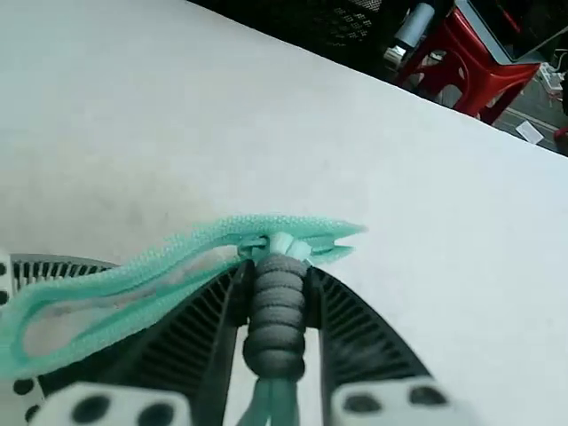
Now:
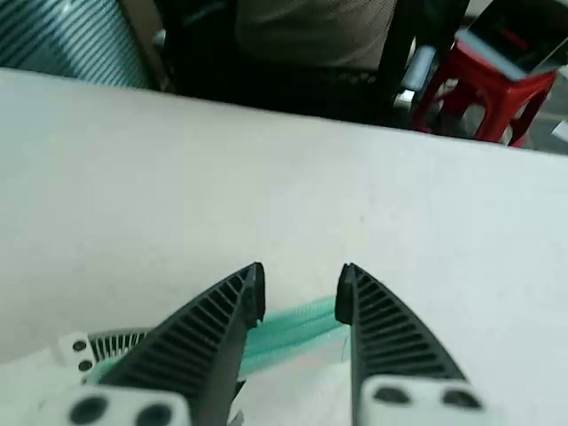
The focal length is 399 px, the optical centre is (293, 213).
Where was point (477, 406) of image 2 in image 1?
on the gripper
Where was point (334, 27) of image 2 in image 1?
out of view
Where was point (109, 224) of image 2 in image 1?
[42, 98]
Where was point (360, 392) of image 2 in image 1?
on the gripper
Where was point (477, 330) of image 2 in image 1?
[427, 285]
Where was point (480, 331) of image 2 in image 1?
[430, 286]
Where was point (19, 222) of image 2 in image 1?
out of view
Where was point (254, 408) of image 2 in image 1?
hidden
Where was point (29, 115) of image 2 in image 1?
out of view
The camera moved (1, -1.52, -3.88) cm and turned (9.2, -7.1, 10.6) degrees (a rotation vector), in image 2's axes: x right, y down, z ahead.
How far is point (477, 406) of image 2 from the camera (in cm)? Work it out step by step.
In image 1: it moves with the camera, so can't triangulate
Estimated depth ≈ 7.5 cm
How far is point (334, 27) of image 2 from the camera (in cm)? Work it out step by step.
In image 1: out of view, so can't triangulate
Estimated depth ≈ 63.0 cm
